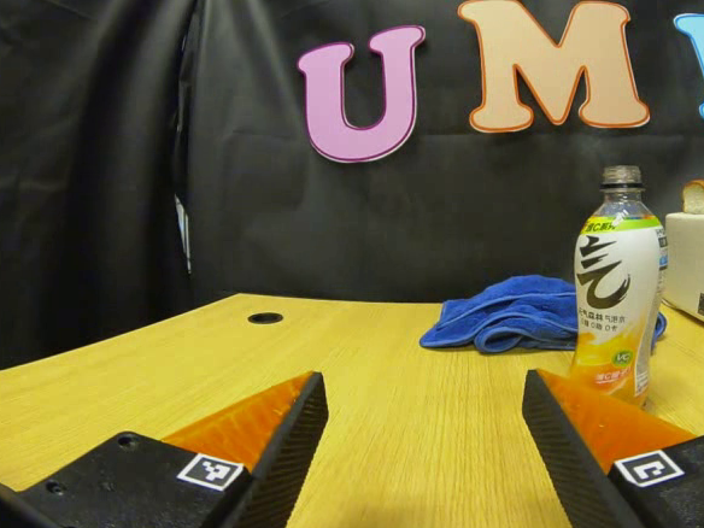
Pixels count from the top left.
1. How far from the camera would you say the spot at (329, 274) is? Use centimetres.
~90.5cm
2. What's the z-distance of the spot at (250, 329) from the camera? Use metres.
~0.590m
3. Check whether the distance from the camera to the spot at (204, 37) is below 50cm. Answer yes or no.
no
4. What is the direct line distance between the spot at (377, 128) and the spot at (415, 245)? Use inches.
~12.0in
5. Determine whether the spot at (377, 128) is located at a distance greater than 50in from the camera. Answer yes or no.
no
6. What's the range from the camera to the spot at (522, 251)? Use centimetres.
~73.2cm
